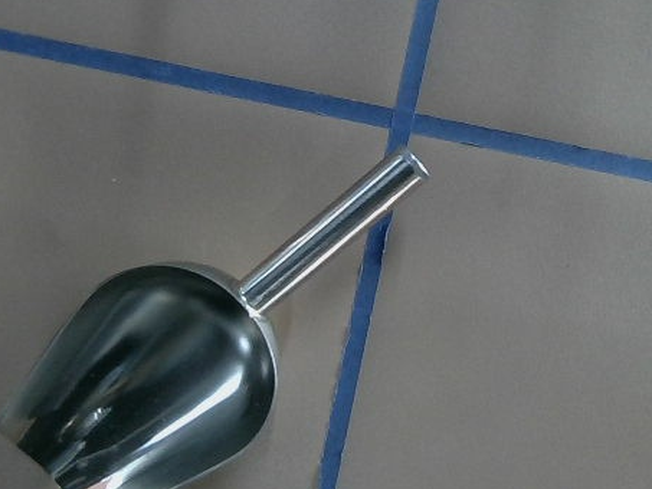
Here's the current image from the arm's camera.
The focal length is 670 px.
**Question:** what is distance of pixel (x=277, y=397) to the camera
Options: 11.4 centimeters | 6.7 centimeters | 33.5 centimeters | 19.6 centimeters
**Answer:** 33.5 centimeters

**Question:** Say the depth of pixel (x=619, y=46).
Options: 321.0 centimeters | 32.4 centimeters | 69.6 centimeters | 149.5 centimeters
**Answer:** 32.4 centimeters

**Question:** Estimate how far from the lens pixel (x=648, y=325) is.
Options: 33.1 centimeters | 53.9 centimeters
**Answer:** 33.1 centimeters

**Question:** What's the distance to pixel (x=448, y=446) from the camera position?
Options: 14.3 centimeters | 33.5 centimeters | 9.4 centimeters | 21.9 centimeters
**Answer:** 33.5 centimeters

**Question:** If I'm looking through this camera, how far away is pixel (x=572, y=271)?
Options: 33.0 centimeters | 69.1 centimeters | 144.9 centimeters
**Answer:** 33.0 centimeters

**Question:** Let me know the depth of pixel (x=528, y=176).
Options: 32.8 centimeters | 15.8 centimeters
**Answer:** 32.8 centimeters

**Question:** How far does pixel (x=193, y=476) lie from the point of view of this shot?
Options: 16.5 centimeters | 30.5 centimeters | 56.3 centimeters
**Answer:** 30.5 centimeters

